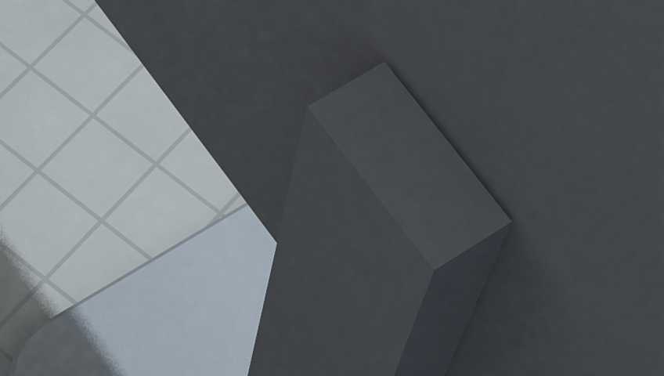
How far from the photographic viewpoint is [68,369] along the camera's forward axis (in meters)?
0.810

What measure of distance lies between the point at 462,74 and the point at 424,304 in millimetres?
65

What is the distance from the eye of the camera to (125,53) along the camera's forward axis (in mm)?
883

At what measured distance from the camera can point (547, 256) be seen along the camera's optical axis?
1.805 ft

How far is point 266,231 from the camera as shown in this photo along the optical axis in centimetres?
84.4

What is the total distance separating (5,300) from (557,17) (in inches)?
15.59

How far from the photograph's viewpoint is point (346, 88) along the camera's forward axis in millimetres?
566

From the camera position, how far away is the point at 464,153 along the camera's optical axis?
22.09 inches

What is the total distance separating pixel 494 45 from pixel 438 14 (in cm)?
2.3

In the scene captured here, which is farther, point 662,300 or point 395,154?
point 395,154

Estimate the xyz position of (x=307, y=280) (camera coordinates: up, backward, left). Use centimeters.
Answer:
(-2.7, -63.0, 0.7)

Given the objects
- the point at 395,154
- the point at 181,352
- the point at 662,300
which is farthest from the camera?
the point at 181,352

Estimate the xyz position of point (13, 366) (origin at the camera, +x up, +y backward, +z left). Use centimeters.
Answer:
(-6.6, -80.9, 11.8)

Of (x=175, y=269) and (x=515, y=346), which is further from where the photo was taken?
(x=175, y=269)

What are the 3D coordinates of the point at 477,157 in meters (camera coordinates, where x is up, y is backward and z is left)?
(0.008, -0.556, -0.037)

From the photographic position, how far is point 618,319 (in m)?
0.534

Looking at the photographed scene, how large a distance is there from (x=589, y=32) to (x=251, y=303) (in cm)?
37.4

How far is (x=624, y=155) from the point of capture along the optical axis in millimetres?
490

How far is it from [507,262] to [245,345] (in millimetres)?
264

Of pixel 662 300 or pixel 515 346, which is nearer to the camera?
pixel 662 300

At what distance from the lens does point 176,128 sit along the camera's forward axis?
0.871 meters

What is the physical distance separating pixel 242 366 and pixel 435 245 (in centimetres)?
28.1

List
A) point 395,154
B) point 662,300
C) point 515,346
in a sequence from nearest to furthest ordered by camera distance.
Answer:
point 662,300 → point 395,154 → point 515,346
